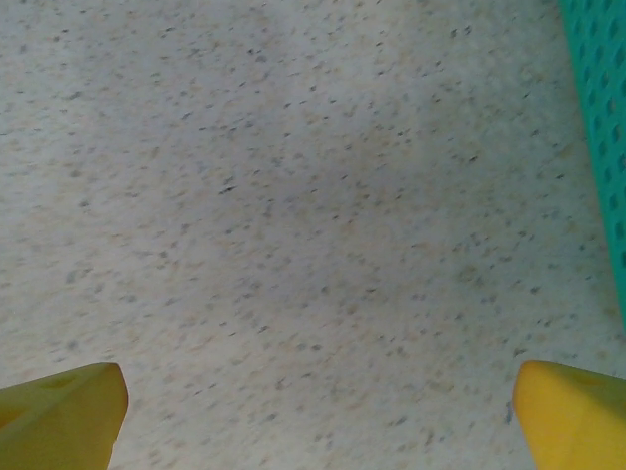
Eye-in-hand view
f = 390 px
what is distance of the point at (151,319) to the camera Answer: 17.8 cm
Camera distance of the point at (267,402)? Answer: 16.4 cm
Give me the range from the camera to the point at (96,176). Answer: 19.5 cm
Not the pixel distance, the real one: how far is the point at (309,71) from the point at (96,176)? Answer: 11.8 cm
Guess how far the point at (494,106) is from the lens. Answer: 17.8 cm
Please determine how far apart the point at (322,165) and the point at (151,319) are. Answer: 10.5 cm
